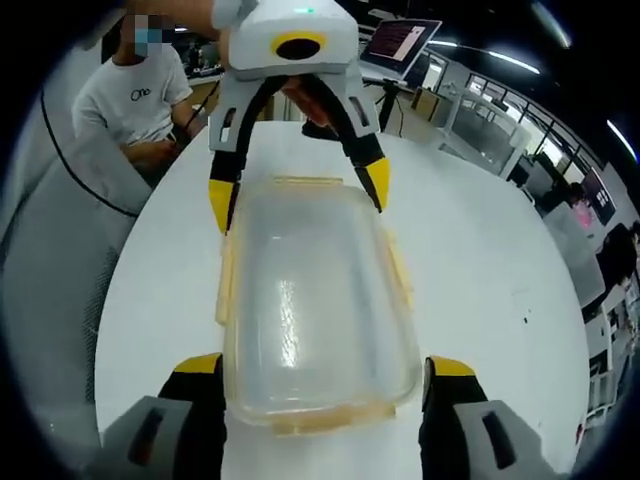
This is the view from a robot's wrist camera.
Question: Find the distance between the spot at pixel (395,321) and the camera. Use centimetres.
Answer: 15.3 cm

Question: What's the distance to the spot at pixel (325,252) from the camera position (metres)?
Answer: 0.189 m

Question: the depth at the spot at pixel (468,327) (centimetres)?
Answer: 19.6 cm

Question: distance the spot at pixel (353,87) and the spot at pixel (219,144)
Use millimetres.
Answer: 108 mm

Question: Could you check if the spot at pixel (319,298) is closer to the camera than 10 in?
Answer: yes

